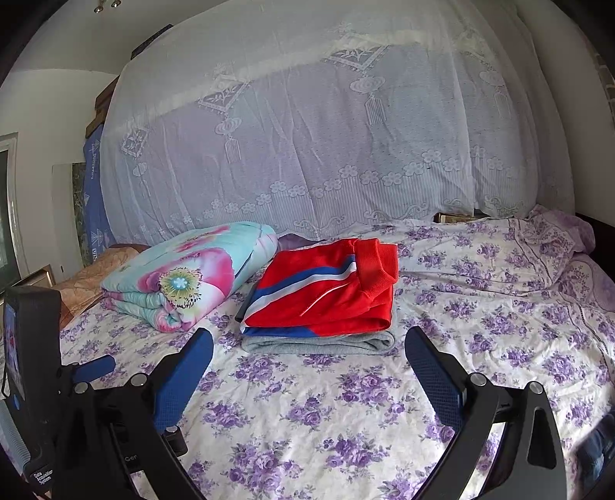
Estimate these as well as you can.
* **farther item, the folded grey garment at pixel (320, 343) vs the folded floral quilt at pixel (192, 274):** The folded floral quilt
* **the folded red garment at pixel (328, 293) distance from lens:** 331 mm
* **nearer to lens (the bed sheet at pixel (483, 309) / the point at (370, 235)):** The bed sheet at pixel (483, 309)
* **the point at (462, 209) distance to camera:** 527 mm
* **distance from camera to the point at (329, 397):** 252 mm
